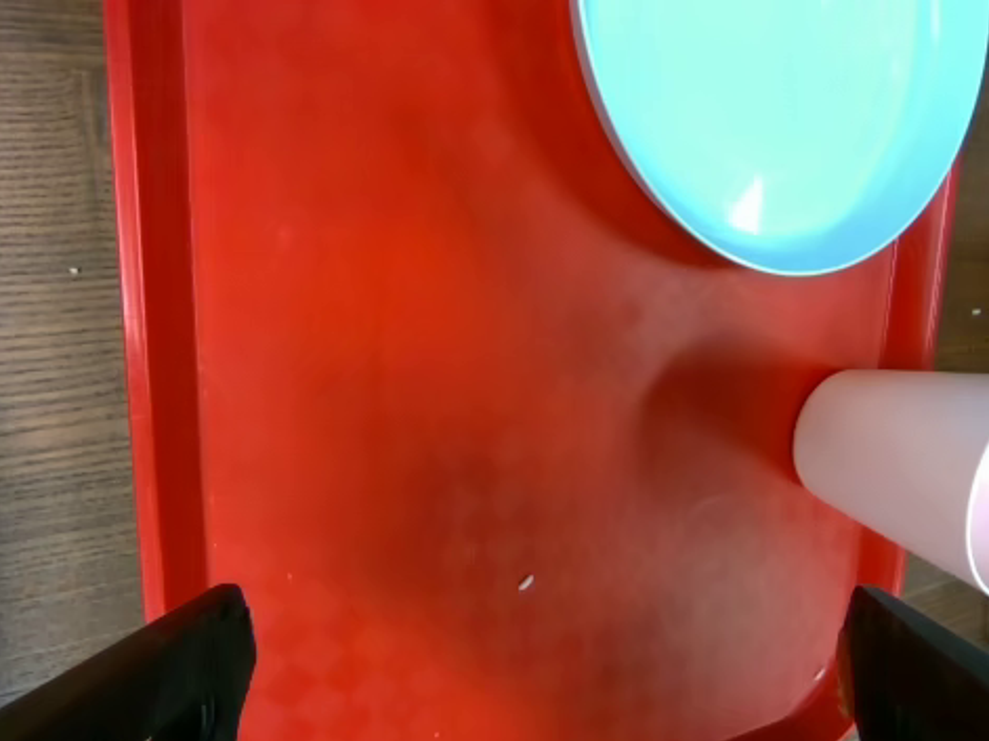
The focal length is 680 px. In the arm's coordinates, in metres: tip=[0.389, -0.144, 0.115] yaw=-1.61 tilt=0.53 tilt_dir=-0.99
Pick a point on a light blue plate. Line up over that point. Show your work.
Light blue plate: at (788, 103)
Where the gripper would land: (372, 430)
Error right in the picture ≈ 0.156 m
Error up in the picture ≈ 0.111 m
Picture right, in the arm's axes = (cos(yaw), sin(yaw)) = (cos(-1.61), sin(-1.61)) = (-0.039, -0.999)
Picture up, in the arm's axes = (-sin(yaw), cos(yaw)) = (0.999, -0.039)
Move = error right × picture right + error up × picture up = 0.156 × (-0.039, -0.999) + 0.111 × (0.999, -0.039) = (0.105, -0.160) m
Target = tip + move = (0.389, -0.144) + (0.105, -0.160) = (0.494, -0.304) m
Distance to move = √(0.105² + (-0.160)²) = 0.191 m
Lined up before the move (within 0.02 m)? 0.191 ≥ 0.02, so no
